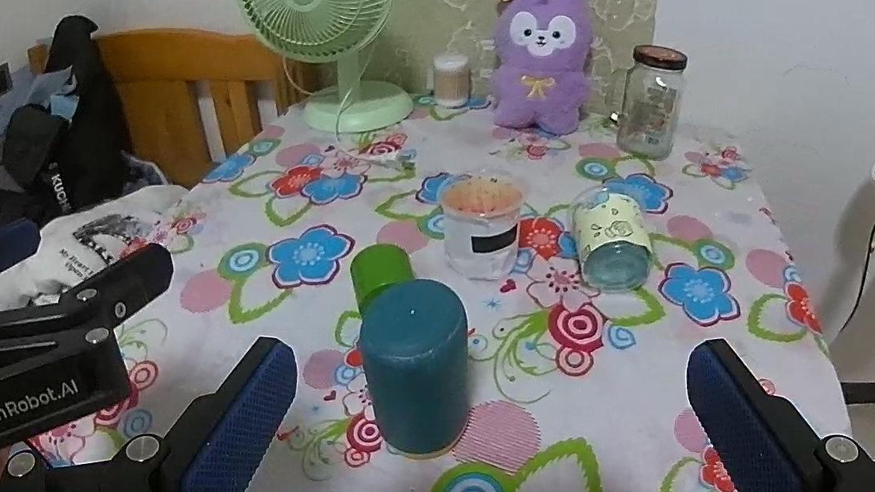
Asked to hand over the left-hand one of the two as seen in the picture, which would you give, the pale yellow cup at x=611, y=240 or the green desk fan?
the green desk fan
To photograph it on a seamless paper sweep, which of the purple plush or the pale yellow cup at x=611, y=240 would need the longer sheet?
the purple plush
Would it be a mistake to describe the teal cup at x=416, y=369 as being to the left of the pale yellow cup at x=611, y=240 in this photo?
no
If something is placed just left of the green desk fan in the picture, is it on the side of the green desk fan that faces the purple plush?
no
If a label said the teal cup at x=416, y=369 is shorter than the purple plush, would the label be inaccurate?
no
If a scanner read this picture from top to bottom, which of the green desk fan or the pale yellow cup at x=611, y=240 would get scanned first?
the green desk fan
